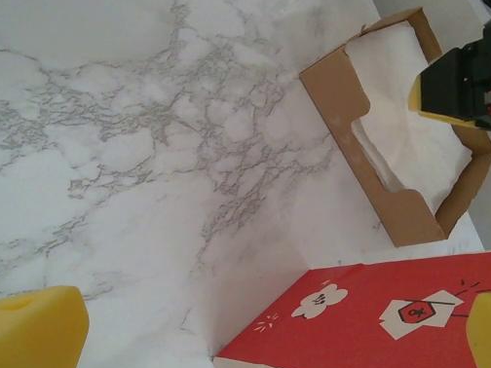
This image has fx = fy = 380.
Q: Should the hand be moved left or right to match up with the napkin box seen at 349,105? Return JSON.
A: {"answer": "right"}
